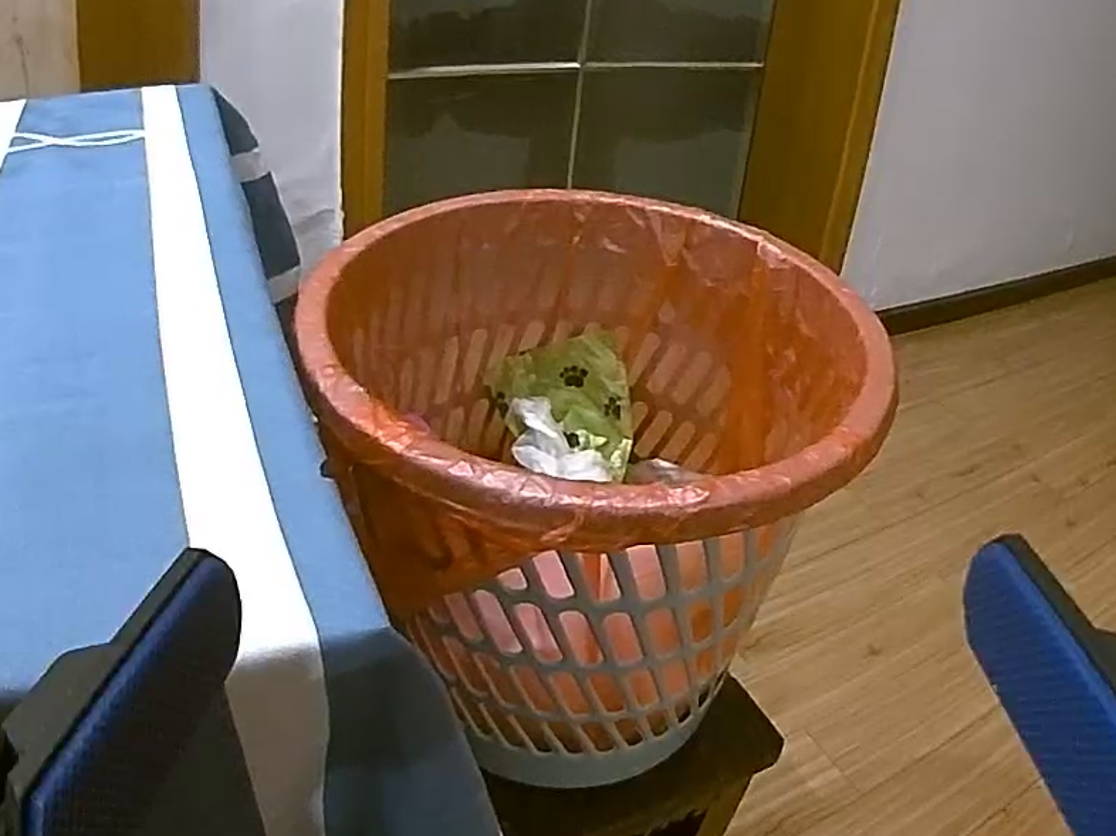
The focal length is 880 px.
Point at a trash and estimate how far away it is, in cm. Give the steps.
Position in the image: (565, 399)
Opposite edges: (513, 432), (630, 398)
Span in pixels = √((630 - 513)² + (432 - 398)²) = 122 px
Real span ≈ 7.7 cm
Depth = focal length · real span / span in pixels = 880 · 7.7 / 122 = 55.5 cm
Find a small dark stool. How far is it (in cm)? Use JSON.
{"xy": [565, 835], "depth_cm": 43.5}
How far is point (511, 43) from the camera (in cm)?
154.3
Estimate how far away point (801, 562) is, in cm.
131.9
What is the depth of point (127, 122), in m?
0.553
